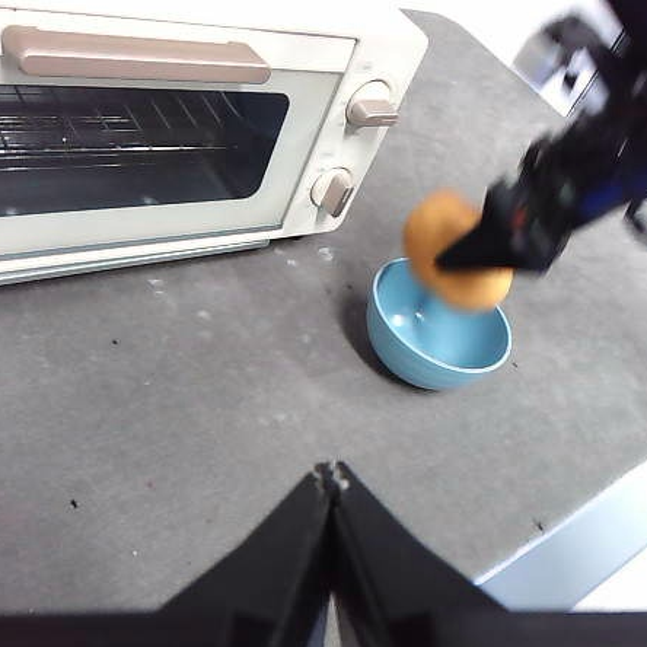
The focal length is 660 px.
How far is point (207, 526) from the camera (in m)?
0.39
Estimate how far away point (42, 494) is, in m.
0.37
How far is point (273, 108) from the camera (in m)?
0.43
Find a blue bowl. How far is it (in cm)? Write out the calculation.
Position in the image: (414, 350)
Opposite edges: (369, 300), (496, 368)
Apparent size = √((496 − 369)² + (368 − 300)²) = 144 px
Physical size ≈ 11.1 cm
Depth = focal length × physical size / apparent size = 660 × 11.1 / 144 = 50.9 cm
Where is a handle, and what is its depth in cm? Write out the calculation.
Position in the image: (59, 54)
Opposite edges: (3, 48), (268, 69)
Apparent size = √((268 − 3)² + (69 − 48)²) = 266 px
Physical size ≈ 13.3 cm
Depth = focal length × physical size / apparent size = 660 × 13.3 / 266 = 33.0 cm
